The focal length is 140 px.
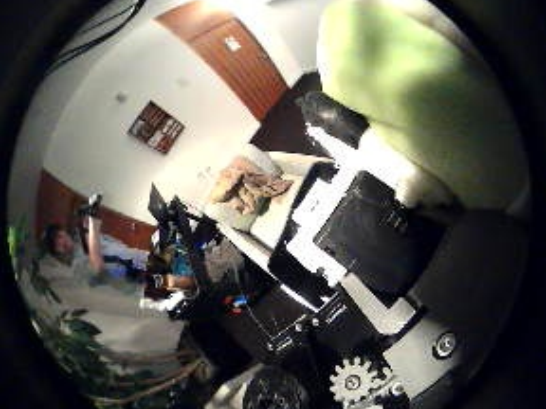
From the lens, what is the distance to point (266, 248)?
39.21 inches

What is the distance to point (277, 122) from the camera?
245.9 centimetres

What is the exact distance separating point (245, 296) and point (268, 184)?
0.909 meters

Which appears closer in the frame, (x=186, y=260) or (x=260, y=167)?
(x=186, y=260)

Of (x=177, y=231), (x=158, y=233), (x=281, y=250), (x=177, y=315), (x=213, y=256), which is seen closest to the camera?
(x=281, y=250)

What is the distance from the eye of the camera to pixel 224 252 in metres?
1.253

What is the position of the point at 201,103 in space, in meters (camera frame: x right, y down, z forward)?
(-1.120, -1.636, 1.820)

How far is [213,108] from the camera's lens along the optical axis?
78.48 inches

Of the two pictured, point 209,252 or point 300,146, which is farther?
point 300,146

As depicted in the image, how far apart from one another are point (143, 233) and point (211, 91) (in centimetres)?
246.7

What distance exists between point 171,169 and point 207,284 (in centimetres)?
196.3

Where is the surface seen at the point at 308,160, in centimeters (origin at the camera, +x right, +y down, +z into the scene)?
(24.4, -31.0, 95.4)

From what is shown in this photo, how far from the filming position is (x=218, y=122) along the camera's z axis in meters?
2.159

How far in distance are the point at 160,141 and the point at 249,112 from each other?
5.646 ft

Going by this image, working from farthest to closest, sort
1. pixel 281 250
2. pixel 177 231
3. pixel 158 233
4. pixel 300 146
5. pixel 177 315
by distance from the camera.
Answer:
pixel 300 146 → pixel 158 233 → pixel 177 231 → pixel 177 315 → pixel 281 250

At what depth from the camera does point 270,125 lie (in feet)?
8.297

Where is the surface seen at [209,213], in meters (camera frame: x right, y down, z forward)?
(-0.455, 0.060, 0.964)

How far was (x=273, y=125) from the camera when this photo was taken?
2.462 meters

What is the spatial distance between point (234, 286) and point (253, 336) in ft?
2.613

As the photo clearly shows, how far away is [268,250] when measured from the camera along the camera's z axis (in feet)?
3.189

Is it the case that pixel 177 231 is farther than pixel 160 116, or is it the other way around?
pixel 160 116

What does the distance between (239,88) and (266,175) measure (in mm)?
2253

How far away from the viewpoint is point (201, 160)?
2.185 m
